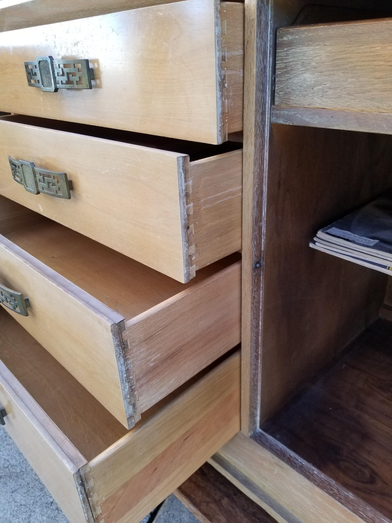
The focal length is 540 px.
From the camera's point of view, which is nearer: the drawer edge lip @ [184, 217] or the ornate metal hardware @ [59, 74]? The drawer edge lip
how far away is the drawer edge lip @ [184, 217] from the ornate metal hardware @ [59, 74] 0.339m
